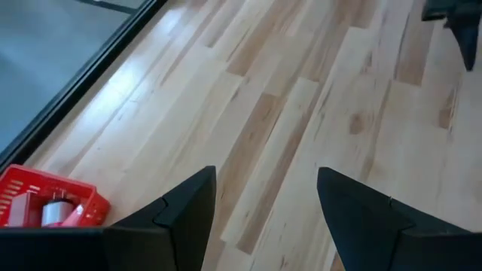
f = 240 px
**Question:** Is it a move to the right to line the TCP up with the red plastic basket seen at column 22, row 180? (yes/no)
**Answer:** No

**Question:** I need the approach-axis distance from the fingertips to the red plastic basket. Use cm.
**Answer:** 20.7 centimetres

